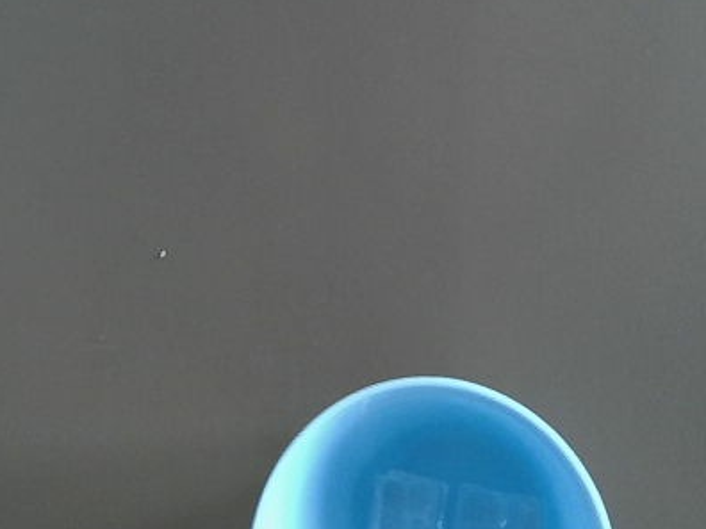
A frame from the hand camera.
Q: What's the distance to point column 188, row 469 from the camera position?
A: 27.3 centimetres
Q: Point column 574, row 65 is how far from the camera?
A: 26.9 centimetres
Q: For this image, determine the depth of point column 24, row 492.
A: 28.3 centimetres
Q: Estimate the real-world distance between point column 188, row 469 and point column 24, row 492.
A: 5.9 centimetres
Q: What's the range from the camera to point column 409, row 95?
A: 27.9 centimetres
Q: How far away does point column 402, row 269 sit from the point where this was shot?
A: 27.0 centimetres
